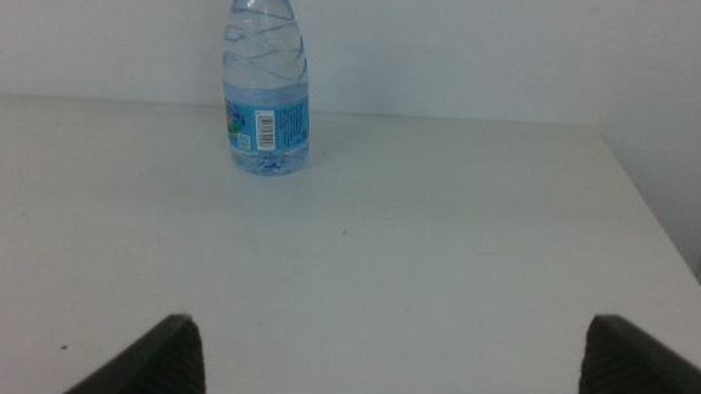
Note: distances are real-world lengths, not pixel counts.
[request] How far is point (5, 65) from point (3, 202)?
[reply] 24.1 centimeters
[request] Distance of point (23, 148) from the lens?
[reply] 55.9 centimeters
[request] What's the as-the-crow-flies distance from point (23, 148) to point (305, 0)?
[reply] 27.9 centimeters
